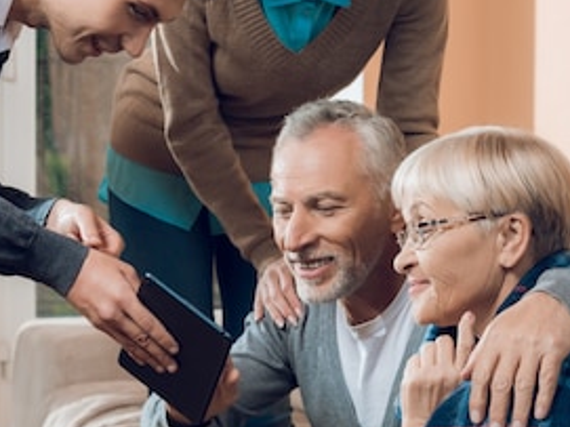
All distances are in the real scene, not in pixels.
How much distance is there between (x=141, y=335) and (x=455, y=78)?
280 cm

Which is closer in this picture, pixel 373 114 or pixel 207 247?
pixel 373 114

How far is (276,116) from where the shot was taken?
9.16 feet

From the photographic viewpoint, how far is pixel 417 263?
180 centimetres

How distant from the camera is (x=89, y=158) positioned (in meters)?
4.58

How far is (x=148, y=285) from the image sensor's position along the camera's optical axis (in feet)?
6.67

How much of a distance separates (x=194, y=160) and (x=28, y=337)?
1.45 metres

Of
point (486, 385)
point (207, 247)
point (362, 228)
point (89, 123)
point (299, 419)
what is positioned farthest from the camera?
point (89, 123)

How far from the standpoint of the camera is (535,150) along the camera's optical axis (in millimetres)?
1760

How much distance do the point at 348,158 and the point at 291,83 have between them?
42 cm

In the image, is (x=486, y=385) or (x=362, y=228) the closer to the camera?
(x=486, y=385)

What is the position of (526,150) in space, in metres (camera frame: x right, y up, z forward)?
(0.25, 0.07, 1.76)

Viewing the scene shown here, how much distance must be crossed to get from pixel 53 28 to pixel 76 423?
164 cm

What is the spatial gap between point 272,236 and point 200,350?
52 cm

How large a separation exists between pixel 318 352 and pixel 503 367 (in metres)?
0.84

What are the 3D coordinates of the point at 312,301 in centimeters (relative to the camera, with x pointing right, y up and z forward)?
(4, -12, 232)

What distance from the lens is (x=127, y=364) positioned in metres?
2.13

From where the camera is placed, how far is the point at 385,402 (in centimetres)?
229

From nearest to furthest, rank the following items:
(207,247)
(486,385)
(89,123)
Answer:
1. (486,385)
2. (207,247)
3. (89,123)

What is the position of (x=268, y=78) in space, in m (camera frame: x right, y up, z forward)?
(-0.03, 0.22, 2.68)

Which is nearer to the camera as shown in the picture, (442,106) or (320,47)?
(320,47)

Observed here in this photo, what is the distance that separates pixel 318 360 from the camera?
235 centimetres

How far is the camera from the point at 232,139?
2.79 metres
